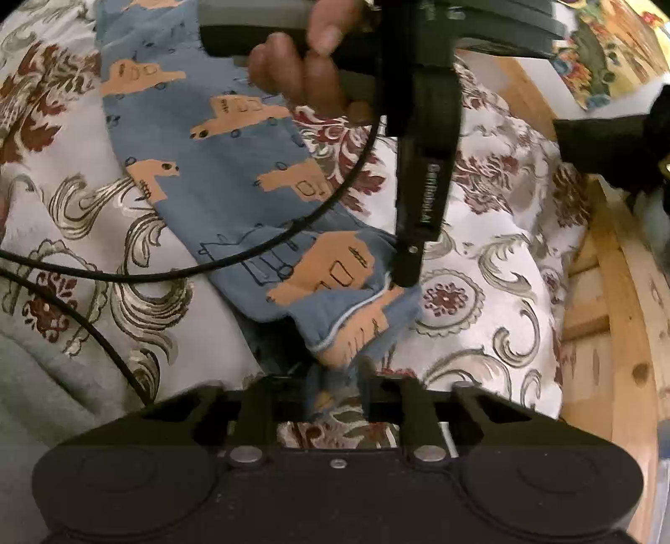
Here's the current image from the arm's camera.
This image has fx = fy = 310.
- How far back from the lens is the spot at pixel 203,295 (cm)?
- 14.7 cm
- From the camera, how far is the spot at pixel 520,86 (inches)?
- 23.6 in
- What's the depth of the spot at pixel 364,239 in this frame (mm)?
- 204 mm
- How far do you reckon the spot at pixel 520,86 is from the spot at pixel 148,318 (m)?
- 0.923 m
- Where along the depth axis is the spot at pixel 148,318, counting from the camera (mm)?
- 133 mm
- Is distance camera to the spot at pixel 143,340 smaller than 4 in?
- No
